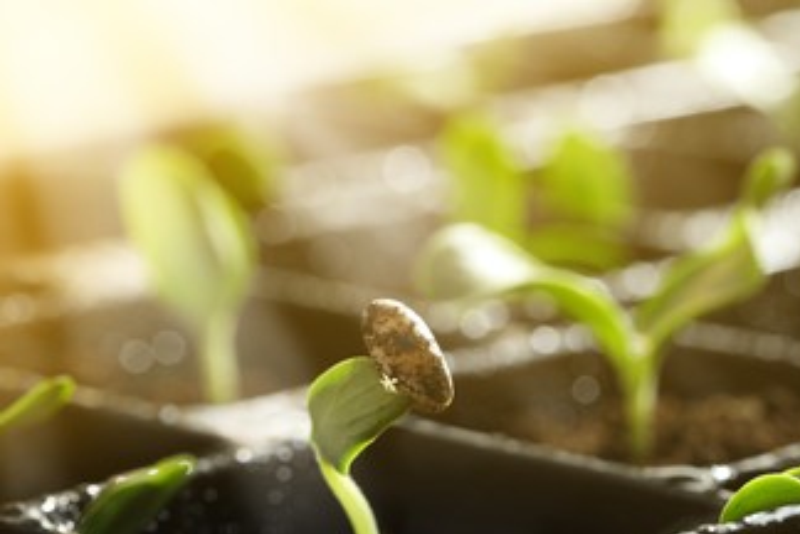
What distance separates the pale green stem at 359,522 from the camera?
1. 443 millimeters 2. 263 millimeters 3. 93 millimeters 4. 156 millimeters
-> 1.
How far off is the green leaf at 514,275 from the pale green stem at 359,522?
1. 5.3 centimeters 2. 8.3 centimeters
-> 1.
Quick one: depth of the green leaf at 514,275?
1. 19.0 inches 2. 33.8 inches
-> 1.
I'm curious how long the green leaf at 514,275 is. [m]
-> 0.029 meters.
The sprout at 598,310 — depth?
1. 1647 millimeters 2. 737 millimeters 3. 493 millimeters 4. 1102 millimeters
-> 3.
